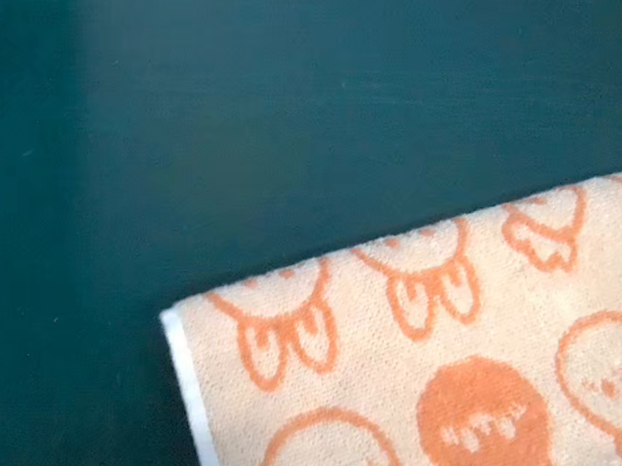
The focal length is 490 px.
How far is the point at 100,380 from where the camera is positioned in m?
0.17

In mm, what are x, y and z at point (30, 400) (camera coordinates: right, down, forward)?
(-104, 58, 165)

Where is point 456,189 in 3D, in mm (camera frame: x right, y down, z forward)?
(64, -15, 237)

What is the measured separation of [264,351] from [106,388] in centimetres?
6.1

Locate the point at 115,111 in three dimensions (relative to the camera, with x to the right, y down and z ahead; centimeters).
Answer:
(-9.0, -5.0, 22.6)

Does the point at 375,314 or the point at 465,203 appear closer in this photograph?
the point at 375,314

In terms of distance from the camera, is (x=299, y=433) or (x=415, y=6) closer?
(x=299, y=433)

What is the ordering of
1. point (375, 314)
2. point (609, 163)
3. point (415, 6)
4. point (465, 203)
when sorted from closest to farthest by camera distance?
point (375, 314), point (465, 203), point (609, 163), point (415, 6)

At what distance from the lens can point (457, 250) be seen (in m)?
0.21

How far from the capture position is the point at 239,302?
0.613 feet

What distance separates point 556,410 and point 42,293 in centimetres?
20.3

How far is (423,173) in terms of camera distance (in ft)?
0.78

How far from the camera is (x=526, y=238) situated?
22.1 cm

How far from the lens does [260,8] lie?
0.27 m

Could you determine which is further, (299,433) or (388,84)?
(388,84)

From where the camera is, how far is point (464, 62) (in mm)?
270

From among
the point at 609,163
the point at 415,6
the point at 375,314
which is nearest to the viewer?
the point at 375,314

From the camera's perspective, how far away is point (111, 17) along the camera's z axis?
25.0 centimetres

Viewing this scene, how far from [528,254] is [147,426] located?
0.17 m

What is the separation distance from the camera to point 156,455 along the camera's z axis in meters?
0.16

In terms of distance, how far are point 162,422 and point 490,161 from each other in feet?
0.60

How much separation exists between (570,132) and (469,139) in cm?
5.1
